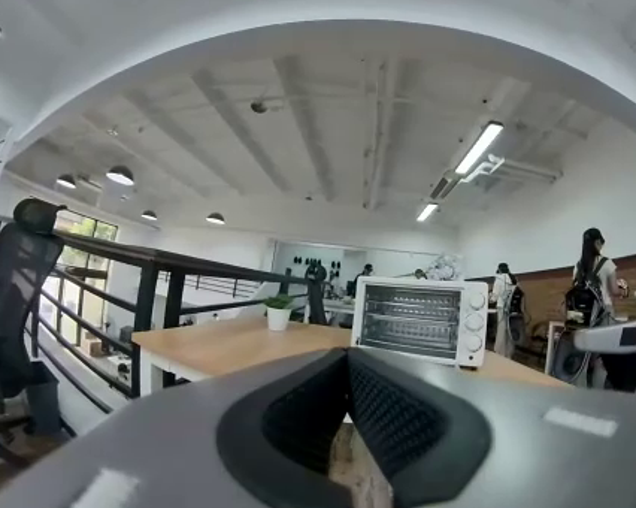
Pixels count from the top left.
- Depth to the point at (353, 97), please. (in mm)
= 2659
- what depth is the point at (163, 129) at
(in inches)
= 149.3
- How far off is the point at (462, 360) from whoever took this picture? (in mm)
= 552
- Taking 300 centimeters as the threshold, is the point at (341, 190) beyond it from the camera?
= Yes.
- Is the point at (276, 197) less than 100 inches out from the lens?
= No.
